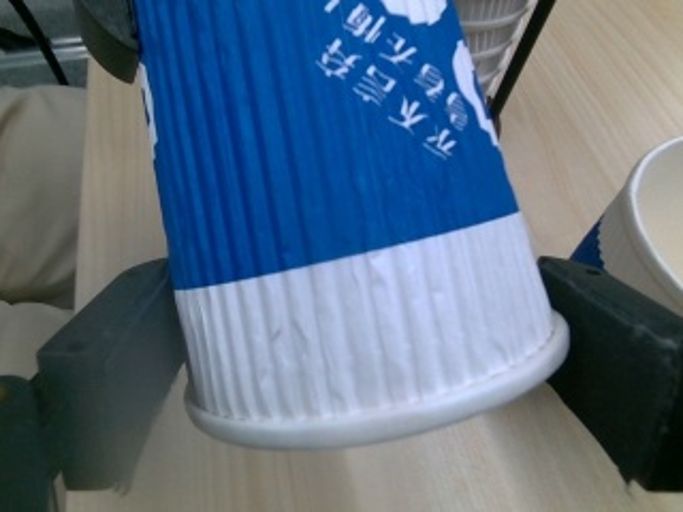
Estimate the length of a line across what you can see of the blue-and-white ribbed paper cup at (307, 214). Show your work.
Actual size ≈ 5.0 cm
Opposite edges: (168, 233), (508, 187)
Size in the image = √((508 - 168)² + (233 - 187)²) = 343 px
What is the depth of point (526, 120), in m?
0.285
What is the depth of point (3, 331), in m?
0.304
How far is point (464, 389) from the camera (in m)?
0.059
